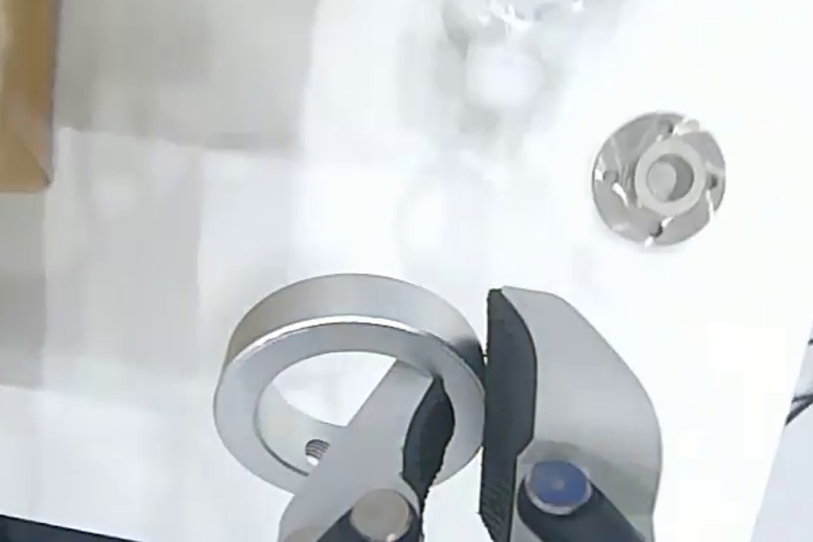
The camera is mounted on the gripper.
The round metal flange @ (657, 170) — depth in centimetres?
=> 28.7
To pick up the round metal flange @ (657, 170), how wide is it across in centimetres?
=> 5.8
